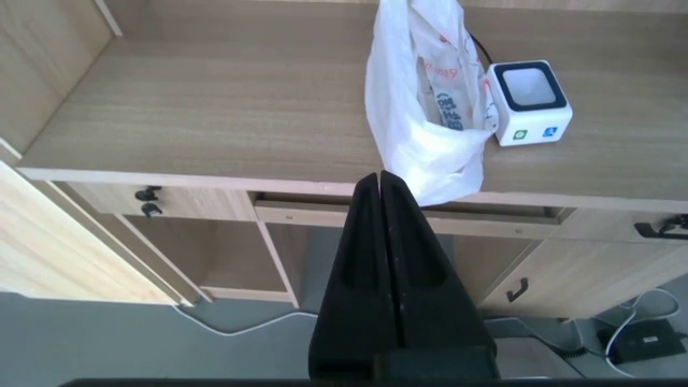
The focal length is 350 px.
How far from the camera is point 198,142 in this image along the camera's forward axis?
0.510 meters

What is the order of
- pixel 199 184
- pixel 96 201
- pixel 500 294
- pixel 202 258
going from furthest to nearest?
pixel 202 258
pixel 500 294
pixel 96 201
pixel 199 184

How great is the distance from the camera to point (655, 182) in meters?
0.477

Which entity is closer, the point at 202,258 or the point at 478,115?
the point at 478,115

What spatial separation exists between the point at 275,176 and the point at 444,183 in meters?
0.219

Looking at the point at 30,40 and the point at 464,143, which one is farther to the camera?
the point at 30,40

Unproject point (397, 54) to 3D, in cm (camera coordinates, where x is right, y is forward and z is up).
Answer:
(6.5, 41.7, 17.2)

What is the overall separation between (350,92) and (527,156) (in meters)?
0.283

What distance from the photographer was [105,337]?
1.028 meters

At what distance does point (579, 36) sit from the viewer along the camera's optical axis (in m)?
0.678

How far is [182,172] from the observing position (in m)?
0.479

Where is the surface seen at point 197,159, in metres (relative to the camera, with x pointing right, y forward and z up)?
(-0.203, 0.491, 0.055)

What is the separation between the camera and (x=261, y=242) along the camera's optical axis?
1.063 metres

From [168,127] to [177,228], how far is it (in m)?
0.386

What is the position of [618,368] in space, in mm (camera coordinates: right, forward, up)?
(765, 965, -469)

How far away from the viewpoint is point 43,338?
1030 millimetres

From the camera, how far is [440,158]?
0.381 metres

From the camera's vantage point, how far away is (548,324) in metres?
1.023

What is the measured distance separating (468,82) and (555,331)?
2.783 ft

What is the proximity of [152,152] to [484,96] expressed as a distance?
0.481 m

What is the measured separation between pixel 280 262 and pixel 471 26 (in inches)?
25.12

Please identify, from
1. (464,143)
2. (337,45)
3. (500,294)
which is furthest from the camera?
(500,294)
